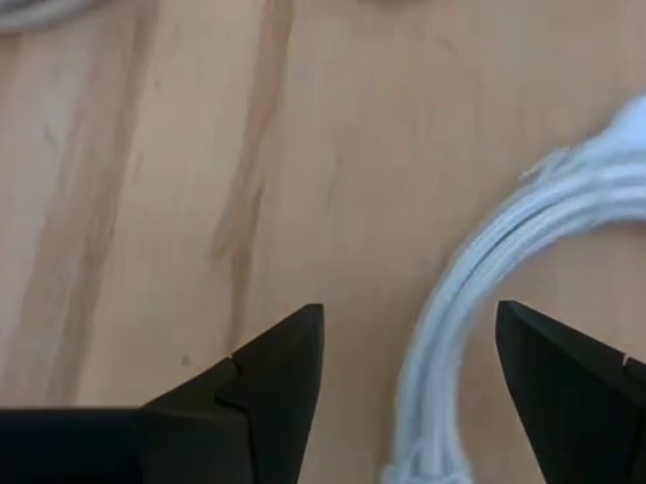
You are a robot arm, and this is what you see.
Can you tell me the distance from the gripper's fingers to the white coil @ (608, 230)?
Roughly 77 mm.
